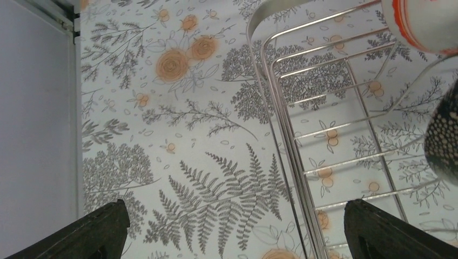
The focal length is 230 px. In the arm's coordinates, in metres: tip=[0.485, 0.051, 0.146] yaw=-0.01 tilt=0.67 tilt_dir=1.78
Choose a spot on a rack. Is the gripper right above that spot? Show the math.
Rack: pixel (301, 183)
Where the gripper would land: (259, 193)
Gap right in the image ≈ 0.029 m
Gap up in the image ≈ 0.012 m
Image right, in the arm's axes = (cos(yaw), sin(yaw)) = (cos(-0.01), sin(-0.01)) = (1.000, -0.010)
Image up, in the arm's axes = (-sin(yaw), cos(yaw)) = (0.010, 1.000)
Move = gap right · image right + gap up · image up = 0.029 · (1.000, -0.010) + 0.012 · (0.010, 1.000) = (0.029, 0.012) m
Target = tip + move = (0.485, 0.051) + (0.029, 0.012) = (0.514, 0.063) m
Distance to move = √(0.029² + 0.012²) = 0.031 m
Lined up (within 0.02 m)? 0.031 ≥ 0.02, so no
